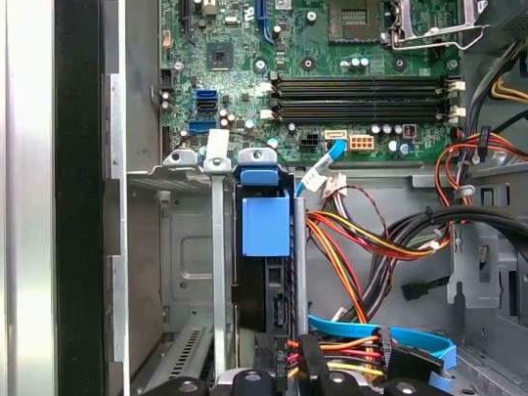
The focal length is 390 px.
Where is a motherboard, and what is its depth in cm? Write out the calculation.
Position in the image: (278, 56)
Opposite edges: (160, 64), (458, 64)
Span in pixels = 458 - 160 = 298 px
Real span: about 24.3 cm
Distance = focal length * real span / span in pixels = 390 * 24.3 / 298 = 31.8 cm
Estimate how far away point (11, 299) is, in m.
0.329
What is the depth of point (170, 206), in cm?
32.6
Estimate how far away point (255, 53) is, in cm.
31.4
